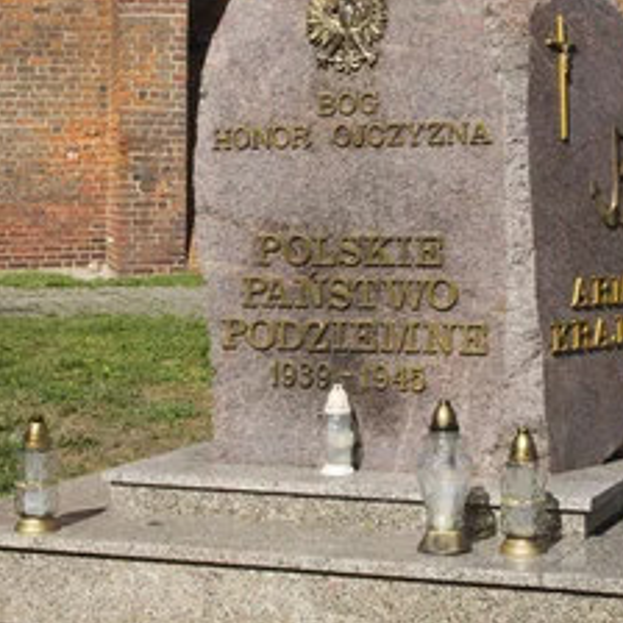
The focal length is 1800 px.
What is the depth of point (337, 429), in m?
5.396
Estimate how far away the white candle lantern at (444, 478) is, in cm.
473.0
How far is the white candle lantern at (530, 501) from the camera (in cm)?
468.0
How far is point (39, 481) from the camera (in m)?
5.121
